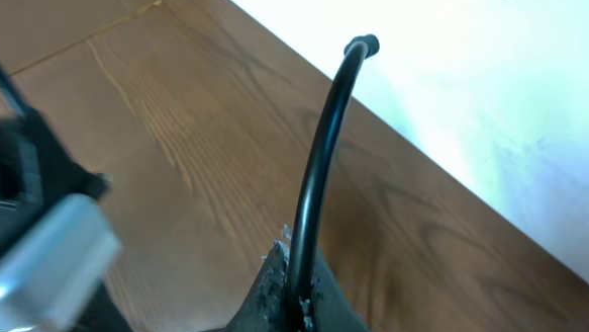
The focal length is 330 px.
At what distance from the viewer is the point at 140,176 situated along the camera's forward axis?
1.897 ft

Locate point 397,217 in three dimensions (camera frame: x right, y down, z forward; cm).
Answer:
(16.4, 8.1, 52.7)

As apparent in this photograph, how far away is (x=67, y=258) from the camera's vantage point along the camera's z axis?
10.3 centimetres

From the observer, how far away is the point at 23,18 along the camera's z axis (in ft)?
2.191

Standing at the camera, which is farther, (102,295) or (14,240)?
(102,295)

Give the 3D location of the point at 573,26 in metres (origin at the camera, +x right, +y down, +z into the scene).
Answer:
(0.260, -0.130, 0.306)

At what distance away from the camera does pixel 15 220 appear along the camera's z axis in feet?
0.322

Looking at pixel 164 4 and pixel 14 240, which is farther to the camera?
pixel 164 4

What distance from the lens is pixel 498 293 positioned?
468 mm

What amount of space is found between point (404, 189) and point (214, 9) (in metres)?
0.633

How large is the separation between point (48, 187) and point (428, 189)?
1.763 feet

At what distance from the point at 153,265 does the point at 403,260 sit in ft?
1.249

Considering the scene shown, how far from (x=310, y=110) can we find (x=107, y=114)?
0.410 meters

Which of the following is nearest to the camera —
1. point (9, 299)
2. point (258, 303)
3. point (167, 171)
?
point (258, 303)

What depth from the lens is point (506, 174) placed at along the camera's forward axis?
46.7 cm

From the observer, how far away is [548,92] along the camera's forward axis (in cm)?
35.8

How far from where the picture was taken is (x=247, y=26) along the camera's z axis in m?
0.771

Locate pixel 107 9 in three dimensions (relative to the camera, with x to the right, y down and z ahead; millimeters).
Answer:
(-448, -375, 763)

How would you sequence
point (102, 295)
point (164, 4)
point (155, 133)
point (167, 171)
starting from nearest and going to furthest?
point (102, 295) < point (167, 171) < point (155, 133) < point (164, 4)

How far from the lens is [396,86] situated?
1.768ft

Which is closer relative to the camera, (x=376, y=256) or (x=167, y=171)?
(x=376, y=256)

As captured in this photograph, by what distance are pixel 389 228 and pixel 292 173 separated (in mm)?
182

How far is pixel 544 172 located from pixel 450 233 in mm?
153
